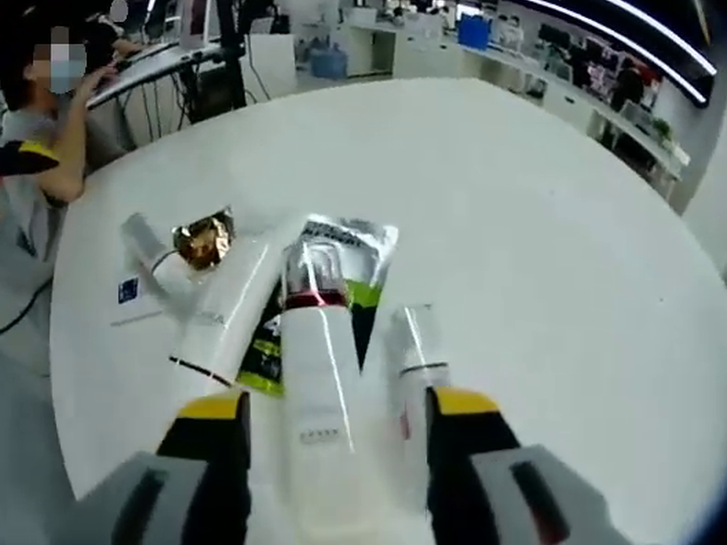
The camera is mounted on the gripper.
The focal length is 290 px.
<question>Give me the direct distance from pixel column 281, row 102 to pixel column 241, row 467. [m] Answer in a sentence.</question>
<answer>As the crow flies, pixel column 281, row 102 to pixel column 241, row 467 is 0.558 metres.</answer>
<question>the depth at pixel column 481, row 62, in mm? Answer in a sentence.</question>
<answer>Pixel column 481, row 62 has a depth from the camera of 1948 millimetres.</answer>
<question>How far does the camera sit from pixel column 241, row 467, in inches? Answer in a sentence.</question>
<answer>The camera is separated from pixel column 241, row 467 by 2.8 inches.</answer>
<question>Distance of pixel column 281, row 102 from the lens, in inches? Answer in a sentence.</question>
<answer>Pixel column 281, row 102 is at a depth of 18.1 inches.</answer>
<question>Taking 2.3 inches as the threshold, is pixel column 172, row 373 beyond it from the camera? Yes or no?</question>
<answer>Yes.</answer>
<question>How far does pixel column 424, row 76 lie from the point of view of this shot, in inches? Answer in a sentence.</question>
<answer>From the lens, pixel column 424, row 76 is about 85.7 inches away.</answer>
